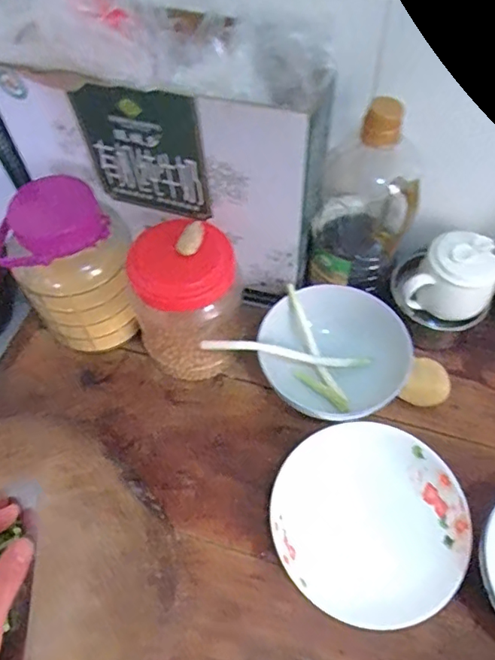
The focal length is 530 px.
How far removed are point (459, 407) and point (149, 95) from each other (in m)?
0.499

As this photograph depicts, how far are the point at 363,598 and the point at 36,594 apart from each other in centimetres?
31.1

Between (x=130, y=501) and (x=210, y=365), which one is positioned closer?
(x=130, y=501)

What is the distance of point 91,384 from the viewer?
69.0cm

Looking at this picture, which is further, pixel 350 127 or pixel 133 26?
pixel 350 127

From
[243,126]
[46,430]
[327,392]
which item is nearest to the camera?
[243,126]

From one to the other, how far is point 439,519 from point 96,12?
23.90 inches

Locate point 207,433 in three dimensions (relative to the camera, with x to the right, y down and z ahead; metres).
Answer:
(-0.050, 0.128, 0.652)

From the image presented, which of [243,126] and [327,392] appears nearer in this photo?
[243,126]

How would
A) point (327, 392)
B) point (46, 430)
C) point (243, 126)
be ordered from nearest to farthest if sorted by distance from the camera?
point (243, 126), point (46, 430), point (327, 392)

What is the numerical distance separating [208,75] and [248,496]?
17.76 inches

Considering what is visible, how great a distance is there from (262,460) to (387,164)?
1.260 feet

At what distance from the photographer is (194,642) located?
0.527m

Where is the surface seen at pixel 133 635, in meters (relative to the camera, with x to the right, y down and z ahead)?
(-0.095, 0.254, 0.440)

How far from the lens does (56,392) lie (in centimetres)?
68.4

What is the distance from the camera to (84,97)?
0.523m

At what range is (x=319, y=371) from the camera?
64.1 cm

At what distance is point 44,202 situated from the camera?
60.4cm

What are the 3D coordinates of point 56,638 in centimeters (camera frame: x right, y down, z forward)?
(-16.2, 26.2, 45.0)

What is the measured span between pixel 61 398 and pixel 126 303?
0.509 feet

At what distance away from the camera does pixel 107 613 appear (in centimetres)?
45.3

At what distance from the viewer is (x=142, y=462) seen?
0.635 metres

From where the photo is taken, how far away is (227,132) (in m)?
0.503
